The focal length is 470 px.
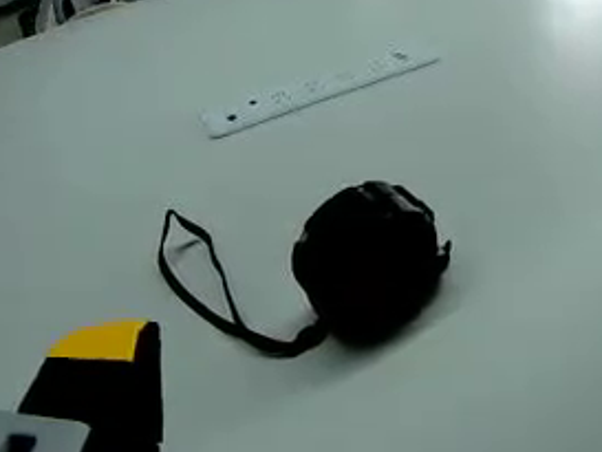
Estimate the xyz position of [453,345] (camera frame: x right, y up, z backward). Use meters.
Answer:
(0.091, -0.079, -0.279)

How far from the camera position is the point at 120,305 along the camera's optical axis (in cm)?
33.5

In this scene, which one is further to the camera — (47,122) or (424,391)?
(47,122)

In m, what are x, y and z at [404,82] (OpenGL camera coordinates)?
(0.119, 0.167, -0.513)

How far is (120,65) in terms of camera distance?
0.65 m

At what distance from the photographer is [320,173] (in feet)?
1.36

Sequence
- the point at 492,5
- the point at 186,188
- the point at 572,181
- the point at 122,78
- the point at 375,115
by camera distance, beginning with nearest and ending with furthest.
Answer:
1. the point at 572,181
2. the point at 186,188
3. the point at 375,115
4. the point at 122,78
5. the point at 492,5

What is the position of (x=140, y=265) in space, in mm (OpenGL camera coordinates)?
(-131, -37, -361)

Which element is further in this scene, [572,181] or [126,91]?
[126,91]

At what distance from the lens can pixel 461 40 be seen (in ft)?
1.93

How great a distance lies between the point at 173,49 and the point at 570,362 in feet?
2.14

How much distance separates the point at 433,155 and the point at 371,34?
0.31 m

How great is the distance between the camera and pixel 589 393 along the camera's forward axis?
23.1cm

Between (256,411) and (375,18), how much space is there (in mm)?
616

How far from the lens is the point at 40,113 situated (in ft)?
1.85

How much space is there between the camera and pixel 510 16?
64.6 centimetres

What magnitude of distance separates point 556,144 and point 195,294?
1.168 feet

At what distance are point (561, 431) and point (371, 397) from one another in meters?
0.11

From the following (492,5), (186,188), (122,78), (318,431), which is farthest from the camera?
(492,5)

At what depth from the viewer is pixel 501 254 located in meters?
0.32

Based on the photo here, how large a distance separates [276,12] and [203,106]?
1.038 ft

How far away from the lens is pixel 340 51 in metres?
0.59
